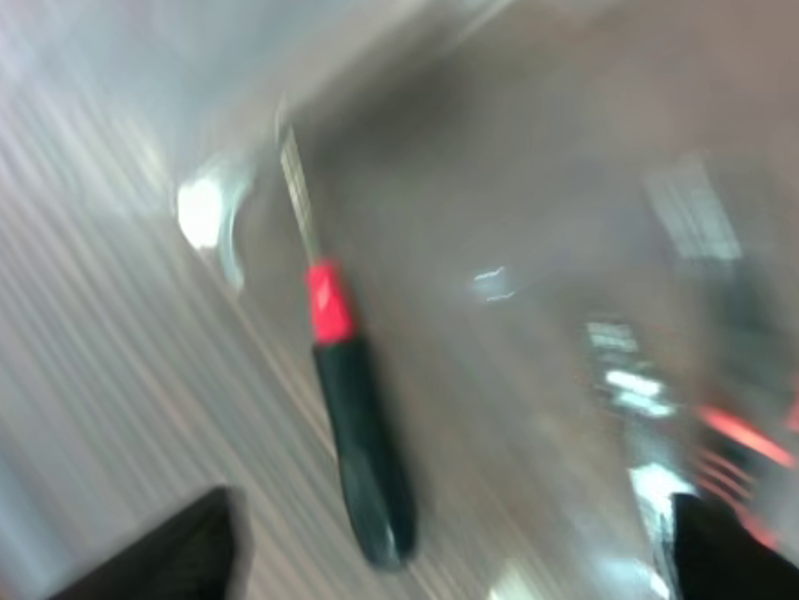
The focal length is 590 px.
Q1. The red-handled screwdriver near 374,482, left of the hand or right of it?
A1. left

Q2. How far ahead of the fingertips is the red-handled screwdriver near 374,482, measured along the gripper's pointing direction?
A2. approximately 6.9 centimetres

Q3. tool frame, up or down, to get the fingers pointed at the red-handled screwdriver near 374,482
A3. down

